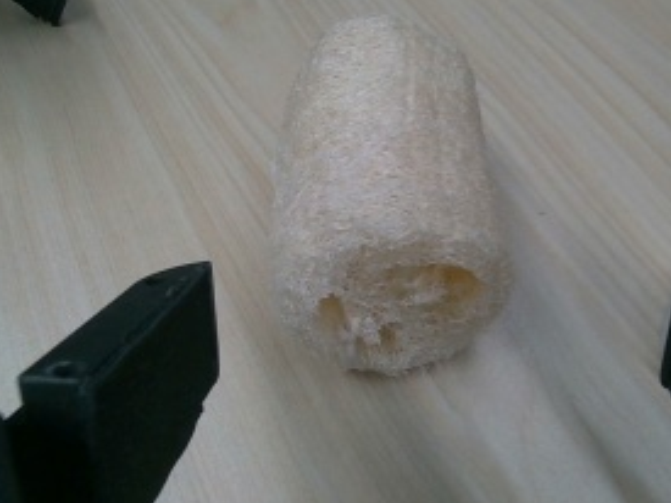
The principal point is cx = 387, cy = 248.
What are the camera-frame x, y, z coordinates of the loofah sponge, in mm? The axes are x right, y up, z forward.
[1, 14, 122]
